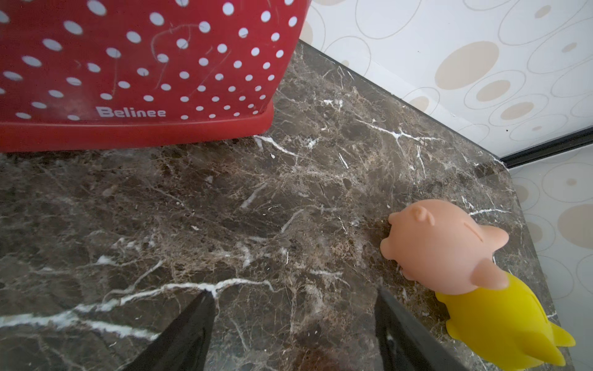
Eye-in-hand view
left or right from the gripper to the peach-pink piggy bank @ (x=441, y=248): Right
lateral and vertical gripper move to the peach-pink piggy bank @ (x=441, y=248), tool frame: Right: 17.0 cm, then down: 7.9 cm
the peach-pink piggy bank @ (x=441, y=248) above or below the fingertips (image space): Above
